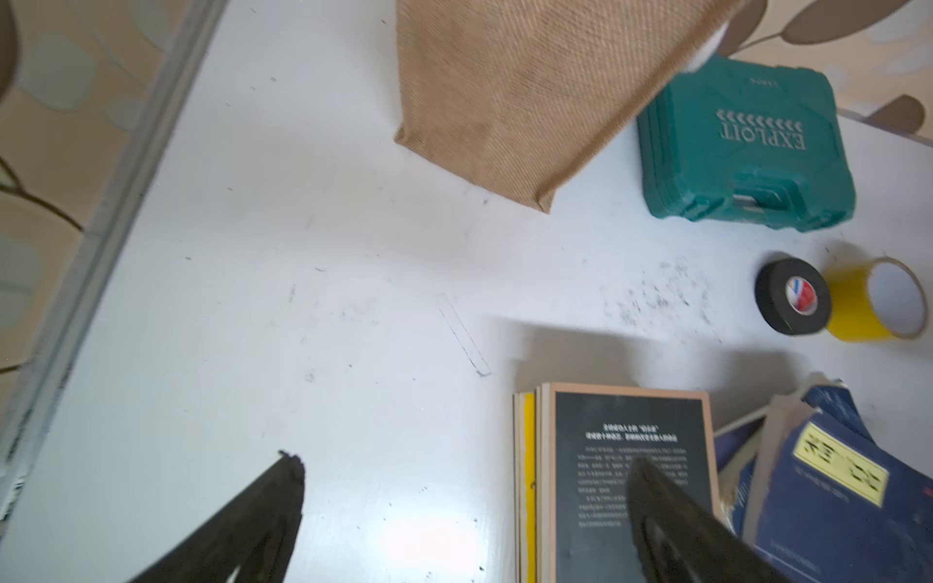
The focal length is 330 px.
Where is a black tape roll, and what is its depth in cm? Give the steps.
Pixel: (792, 290)
Endpoints: (788, 258), (797, 335)
Span in pixels = sqrt((797 - 788)**2 + (335 - 258)**2) = 78 px
True span ~ 8.6 cm
Distance from the camera = focal length * true span / span in pixels = 330 * 8.6 / 78 = 36.4 cm
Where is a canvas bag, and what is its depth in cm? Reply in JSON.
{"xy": [526, 79], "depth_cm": 22.8}
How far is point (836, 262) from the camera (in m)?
0.43
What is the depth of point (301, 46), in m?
0.36
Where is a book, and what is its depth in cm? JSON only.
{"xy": [600, 428], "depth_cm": 26.6}
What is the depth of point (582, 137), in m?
0.26
